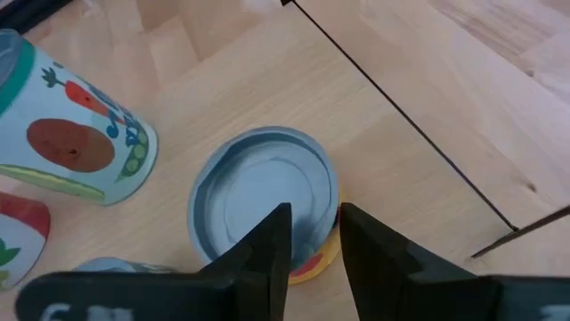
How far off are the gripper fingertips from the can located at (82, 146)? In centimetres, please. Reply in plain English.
The distance from the fingertips to the can located at (82, 146) is 12.4 cm.
